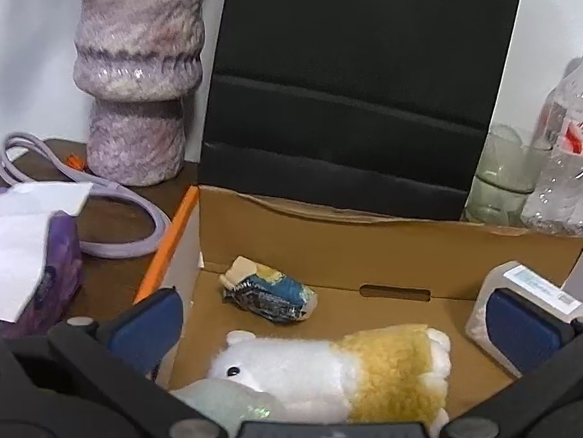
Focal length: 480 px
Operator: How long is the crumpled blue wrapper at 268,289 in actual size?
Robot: 6.5cm
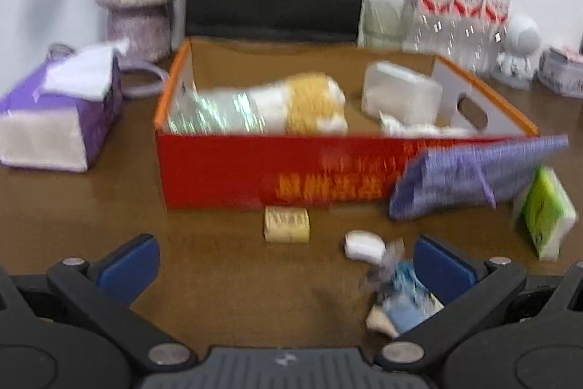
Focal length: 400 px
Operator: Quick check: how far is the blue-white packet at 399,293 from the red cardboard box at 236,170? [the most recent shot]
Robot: 13.9cm
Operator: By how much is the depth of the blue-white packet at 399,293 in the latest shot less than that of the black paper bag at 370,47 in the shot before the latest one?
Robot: 18.2cm
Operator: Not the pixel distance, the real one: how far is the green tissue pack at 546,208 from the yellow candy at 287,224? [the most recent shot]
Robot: 20.9cm
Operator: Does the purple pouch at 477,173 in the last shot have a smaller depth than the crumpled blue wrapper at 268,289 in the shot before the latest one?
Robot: yes
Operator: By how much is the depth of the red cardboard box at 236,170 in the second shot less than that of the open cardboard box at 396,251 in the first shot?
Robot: 7.1cm
